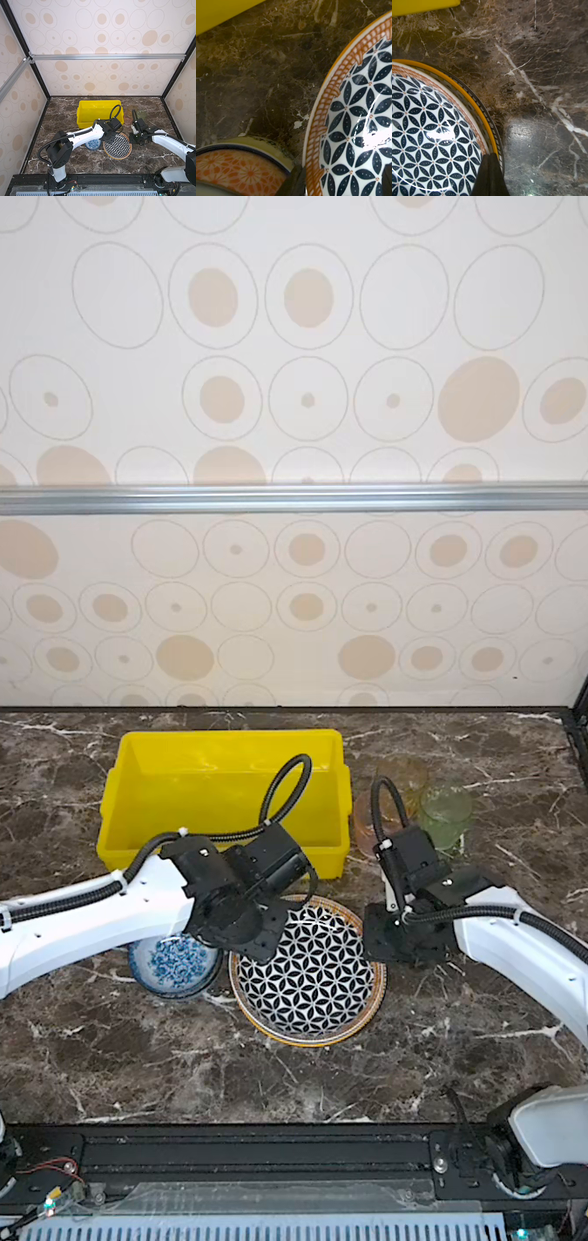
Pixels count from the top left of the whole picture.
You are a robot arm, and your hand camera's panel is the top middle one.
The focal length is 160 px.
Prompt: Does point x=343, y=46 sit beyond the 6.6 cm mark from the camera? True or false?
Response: True.

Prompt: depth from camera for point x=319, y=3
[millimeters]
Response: 147

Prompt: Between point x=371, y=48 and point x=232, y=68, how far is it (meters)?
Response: 0.143

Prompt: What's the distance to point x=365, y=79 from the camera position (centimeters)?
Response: 11.6

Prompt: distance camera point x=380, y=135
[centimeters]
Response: 12.6

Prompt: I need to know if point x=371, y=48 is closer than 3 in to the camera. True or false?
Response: False.

